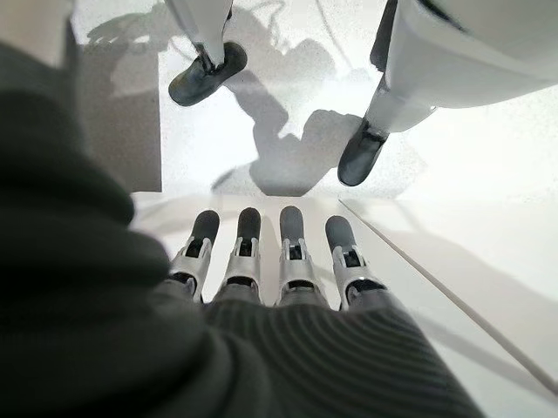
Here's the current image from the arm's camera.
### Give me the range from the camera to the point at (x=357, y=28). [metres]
0.501 m

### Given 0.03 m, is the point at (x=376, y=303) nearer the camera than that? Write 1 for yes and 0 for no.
0

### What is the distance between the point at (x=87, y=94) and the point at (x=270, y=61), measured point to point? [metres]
0.447 m

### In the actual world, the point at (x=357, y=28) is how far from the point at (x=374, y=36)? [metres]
0.037 m

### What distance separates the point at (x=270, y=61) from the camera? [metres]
0.542 m

